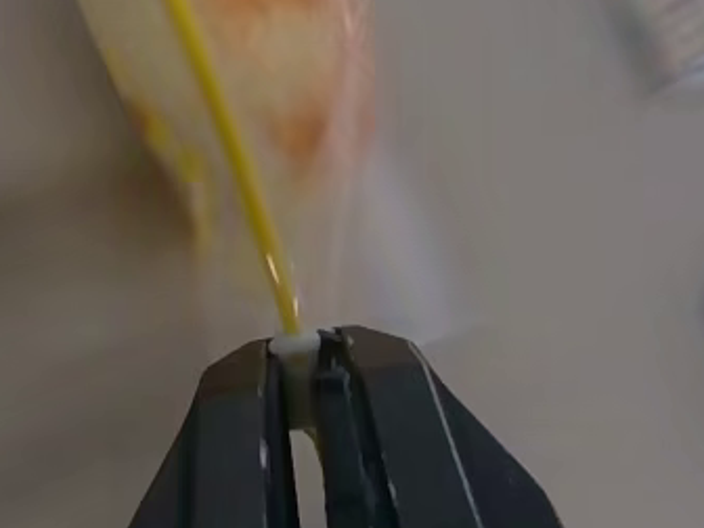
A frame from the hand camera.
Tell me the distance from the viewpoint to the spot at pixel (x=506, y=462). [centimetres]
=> I'd say 7.3 cm.
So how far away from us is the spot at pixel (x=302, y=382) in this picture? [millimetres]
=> Maybe 96 mm.
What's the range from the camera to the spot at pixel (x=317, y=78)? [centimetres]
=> Looks like 12.7 cm.
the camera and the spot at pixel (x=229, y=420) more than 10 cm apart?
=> No
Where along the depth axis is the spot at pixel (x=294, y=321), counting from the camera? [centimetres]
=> It's roughly 10.2 cm from the lens.
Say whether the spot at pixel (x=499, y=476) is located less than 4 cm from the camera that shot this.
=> No
